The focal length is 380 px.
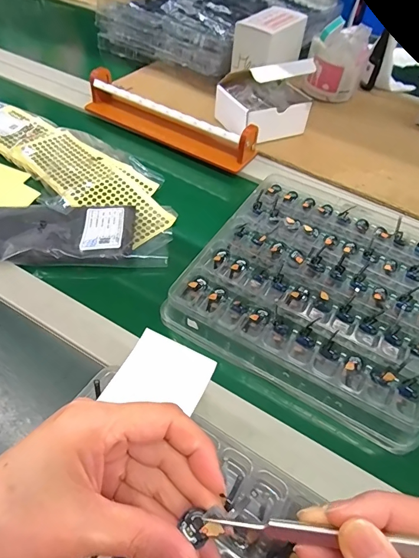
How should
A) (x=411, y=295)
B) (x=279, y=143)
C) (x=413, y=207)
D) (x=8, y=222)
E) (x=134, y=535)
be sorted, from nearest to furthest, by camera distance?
(x=134, y=535), (x=411, y=295), (x=8, y=222), (x=413, y=207), (x=279, y=143)

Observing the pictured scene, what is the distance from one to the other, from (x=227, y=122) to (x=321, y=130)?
16.1 centimetres

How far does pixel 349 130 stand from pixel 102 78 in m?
0.421

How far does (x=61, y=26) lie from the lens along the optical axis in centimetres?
114.4

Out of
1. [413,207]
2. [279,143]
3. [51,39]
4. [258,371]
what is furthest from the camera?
[51,39]

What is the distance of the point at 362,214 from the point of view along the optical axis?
1.570 feet

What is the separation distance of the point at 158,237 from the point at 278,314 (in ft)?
0.595

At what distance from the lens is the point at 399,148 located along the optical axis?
0.626 m

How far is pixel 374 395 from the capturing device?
0.330 metres

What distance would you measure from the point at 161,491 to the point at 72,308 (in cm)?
26.1

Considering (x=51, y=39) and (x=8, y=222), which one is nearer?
(x=8, y=222)

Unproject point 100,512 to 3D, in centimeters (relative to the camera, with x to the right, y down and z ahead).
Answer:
(-4.9, 10.5, 17.2)

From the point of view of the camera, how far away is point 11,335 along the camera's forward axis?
370mm

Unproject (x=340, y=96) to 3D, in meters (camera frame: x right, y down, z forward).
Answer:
(0.240, -0.335, 0.700)

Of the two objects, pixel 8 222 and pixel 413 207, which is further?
pixel 413 207

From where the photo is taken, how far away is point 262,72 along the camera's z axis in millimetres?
533

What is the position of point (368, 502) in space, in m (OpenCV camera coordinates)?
(0.068, 0.095, 0.162)

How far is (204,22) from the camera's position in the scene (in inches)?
26.95

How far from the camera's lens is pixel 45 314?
0.405m

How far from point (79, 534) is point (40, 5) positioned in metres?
1.297

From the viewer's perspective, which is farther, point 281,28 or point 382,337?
point 281,28

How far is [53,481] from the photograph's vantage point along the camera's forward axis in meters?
0.168

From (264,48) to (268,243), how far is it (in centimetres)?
36.7
